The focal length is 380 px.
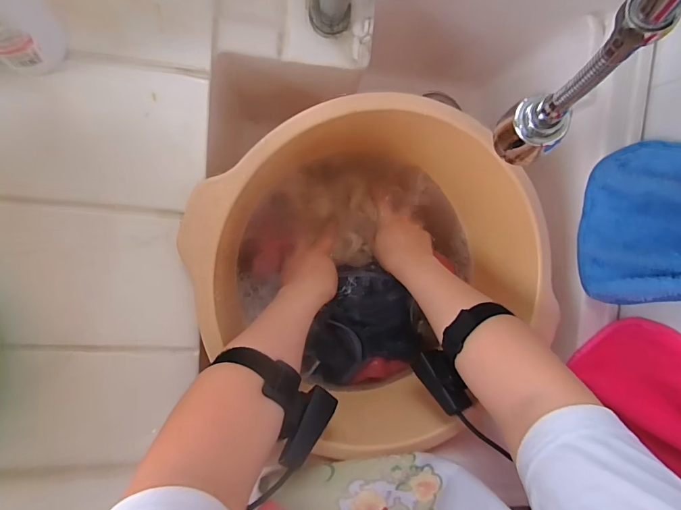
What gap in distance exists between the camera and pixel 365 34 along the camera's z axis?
393 millimetres

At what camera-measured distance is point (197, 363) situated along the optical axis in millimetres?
387

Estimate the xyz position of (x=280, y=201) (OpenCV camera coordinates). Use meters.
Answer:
(-0.080, -0.071, 0.510)

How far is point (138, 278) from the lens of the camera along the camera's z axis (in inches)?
14.23

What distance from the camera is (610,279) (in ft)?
1.40

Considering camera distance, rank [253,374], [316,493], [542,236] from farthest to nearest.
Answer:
[542,236], [316,493], [253,374]

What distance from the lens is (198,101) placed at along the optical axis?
1.196 ft

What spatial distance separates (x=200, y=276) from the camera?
0.36m

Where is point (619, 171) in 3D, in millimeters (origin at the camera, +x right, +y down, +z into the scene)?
(302, -90, 416)

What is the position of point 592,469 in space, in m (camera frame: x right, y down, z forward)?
(0.164, 0.140, 0.250)

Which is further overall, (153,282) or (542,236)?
(542,236)

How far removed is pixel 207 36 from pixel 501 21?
1.337 feet

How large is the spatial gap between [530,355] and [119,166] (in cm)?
40.5

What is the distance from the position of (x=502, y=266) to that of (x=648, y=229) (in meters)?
0.15

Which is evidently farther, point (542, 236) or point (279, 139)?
point (542, 236)

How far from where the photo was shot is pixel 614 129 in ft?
1.44

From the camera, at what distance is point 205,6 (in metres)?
0.36

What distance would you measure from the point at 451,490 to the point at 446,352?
0.12 meters

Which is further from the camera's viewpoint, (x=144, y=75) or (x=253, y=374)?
(x=144, y=75)

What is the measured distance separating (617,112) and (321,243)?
1.244 feet

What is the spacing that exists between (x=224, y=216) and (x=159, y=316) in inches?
4.60

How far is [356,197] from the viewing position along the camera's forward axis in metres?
0.55

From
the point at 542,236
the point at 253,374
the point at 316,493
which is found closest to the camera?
the point at 253,374
